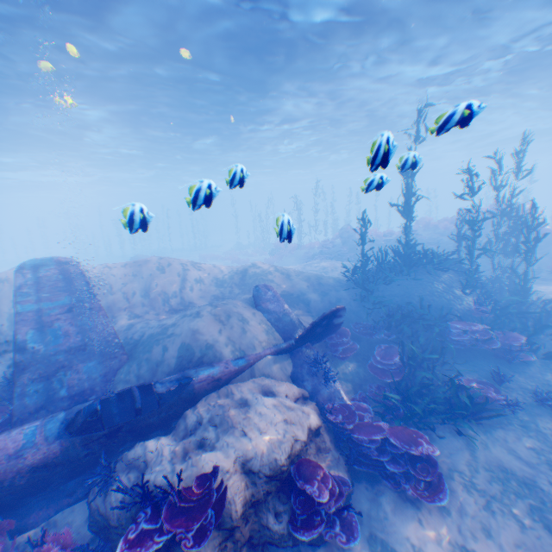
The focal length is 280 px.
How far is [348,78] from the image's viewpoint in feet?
55.1

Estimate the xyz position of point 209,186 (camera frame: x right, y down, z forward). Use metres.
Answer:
(-1.18, -1.57, 4.86)

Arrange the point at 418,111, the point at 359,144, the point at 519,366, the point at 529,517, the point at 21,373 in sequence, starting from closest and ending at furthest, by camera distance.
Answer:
the point at 529,517 < the point at 21,373 < the point at 519,366 < the point at 418,111 < the point at 359,144

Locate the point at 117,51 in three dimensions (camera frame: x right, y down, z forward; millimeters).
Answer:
(-7284, -10341, 12703)

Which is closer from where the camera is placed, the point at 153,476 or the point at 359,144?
the point at 153,476

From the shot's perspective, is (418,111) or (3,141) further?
(3,141)

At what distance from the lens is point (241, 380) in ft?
24.2

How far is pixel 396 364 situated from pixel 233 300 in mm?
5830

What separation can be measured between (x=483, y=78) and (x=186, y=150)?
27.0 m

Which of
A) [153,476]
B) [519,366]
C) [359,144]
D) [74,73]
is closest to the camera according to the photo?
[153,476]

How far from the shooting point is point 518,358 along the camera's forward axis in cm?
873

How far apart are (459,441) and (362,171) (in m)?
58.3

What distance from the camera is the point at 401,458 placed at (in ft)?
20.1

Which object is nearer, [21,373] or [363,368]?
[21,373]

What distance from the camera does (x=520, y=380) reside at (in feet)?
27.5

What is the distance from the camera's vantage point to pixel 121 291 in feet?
37.6

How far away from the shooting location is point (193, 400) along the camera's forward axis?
683 centimetres

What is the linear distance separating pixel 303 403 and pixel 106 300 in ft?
29.0

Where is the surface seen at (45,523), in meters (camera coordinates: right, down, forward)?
(-4.60, 4.94, 5.50)

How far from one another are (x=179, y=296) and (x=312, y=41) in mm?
13317

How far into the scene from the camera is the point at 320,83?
17219 mm

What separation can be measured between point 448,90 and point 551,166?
81.4 meters

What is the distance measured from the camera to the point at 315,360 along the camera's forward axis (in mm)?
8250
